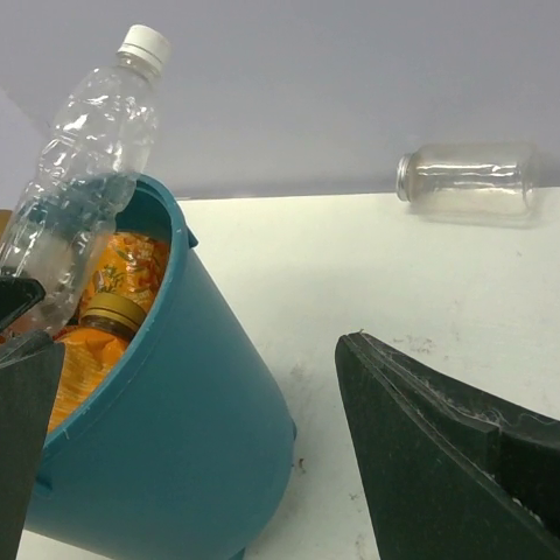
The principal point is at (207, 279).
### Taking the camera as the origin, where is the bottle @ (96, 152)? Express it as x, y, z in m along x right, y up, z backward.
[-0.068, 0.078, -0.310]

